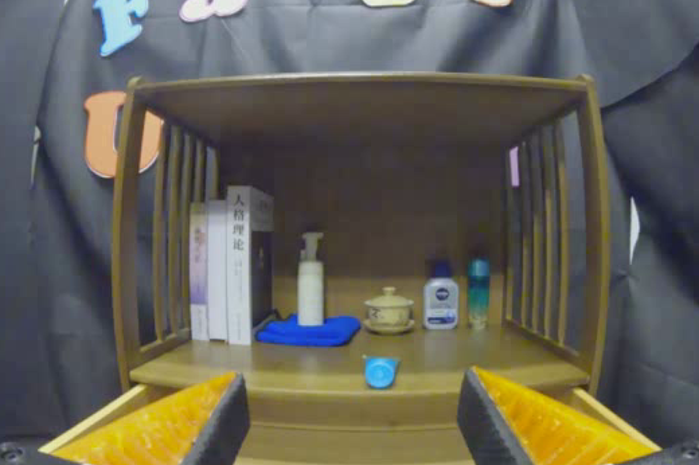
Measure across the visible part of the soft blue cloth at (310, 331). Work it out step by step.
Real span ≈ 15.2 cm
Opposite edges: (258, 331), (356, 331)
Span in the image = 356 − 258 = 98 px
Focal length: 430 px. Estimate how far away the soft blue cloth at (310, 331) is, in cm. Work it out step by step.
Distance from the camera = focal length × real span / span in the image = 430 × 15.2 / 98 = 66.7 cm
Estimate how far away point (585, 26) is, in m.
1.110
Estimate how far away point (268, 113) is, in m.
0.562
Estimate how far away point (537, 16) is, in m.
1.165
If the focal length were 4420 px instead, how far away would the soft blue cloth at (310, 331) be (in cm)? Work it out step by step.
Distance from the camera = focal length × real span / span in the image = 4420 × 15.2 / 98 = 685.6 cm
